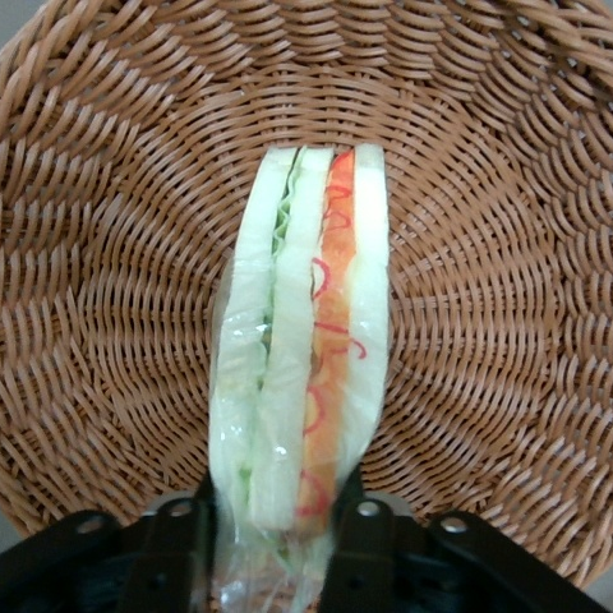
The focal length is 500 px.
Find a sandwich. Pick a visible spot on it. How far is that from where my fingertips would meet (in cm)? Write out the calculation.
Where the fingertips would meet: at (289, 471), depth ~ 16.3 cm
Sandwich: at (299, 369), depth ~ 13.7 cm
Ahead = object depth - fingertip depth = 13.7 - 16.3 = -2.6 cm
Right of the fingertips ~ 0.5 cm
Down from the fingertips ~ -3.7 cm
Straight-line distance = sqrt(ahead**2 + right**2 + down**2) = sqrt((-2.6)**2 + 0.5**2 + (-3.7)**2) = 4.5 cm
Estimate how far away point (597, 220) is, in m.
0.19
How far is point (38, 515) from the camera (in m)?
0.20
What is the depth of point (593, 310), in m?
0.21
